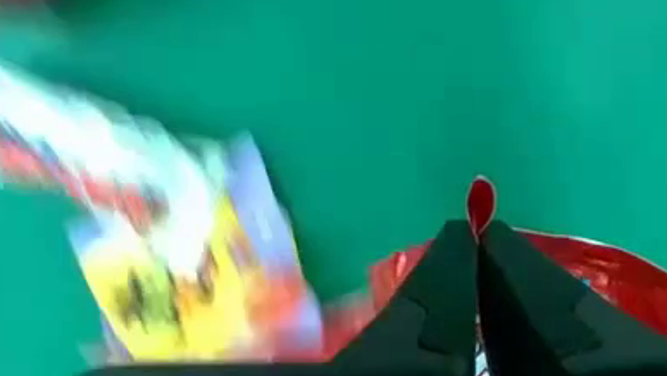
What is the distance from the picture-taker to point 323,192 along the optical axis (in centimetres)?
20.8

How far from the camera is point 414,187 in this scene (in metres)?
0.199

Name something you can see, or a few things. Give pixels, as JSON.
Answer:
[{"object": "red packet", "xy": [479, 202]}]

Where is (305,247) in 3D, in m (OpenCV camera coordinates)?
(-0.009, 0.022, 0.212)

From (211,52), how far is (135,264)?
0.079 metres

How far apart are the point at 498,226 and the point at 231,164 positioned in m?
0.123

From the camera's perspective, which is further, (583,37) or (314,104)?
(314,104)

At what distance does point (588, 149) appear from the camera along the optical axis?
7.17 inches

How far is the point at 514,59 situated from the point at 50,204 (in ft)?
0.608

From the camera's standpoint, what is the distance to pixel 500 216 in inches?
7.58

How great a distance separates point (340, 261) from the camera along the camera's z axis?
0.687 ft

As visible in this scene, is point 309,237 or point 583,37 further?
point 309,237

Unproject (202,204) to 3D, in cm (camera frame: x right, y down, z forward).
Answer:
(-4.3, 0.5, 19.6)

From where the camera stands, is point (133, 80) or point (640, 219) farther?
point (133, 80)

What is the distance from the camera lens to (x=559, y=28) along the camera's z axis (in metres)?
0.180

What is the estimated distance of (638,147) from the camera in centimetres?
17.8

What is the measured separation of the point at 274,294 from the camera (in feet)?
0.616

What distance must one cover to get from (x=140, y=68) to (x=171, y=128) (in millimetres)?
26
